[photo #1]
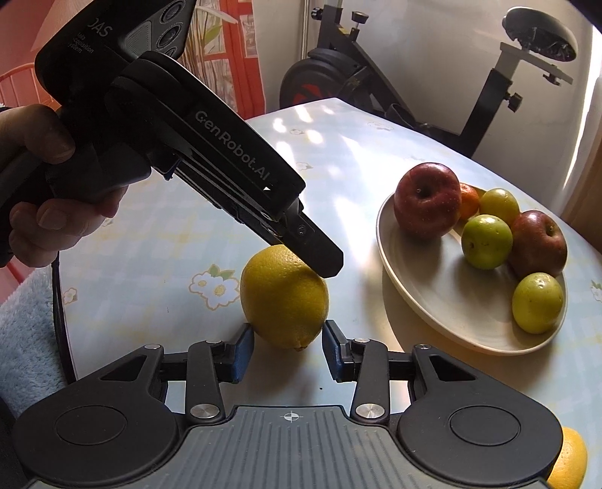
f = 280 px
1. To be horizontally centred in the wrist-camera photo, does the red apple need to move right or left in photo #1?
Left.
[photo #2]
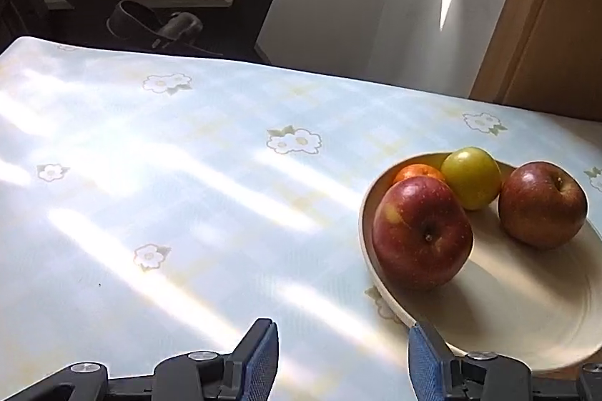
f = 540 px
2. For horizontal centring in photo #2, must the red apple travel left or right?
Left.
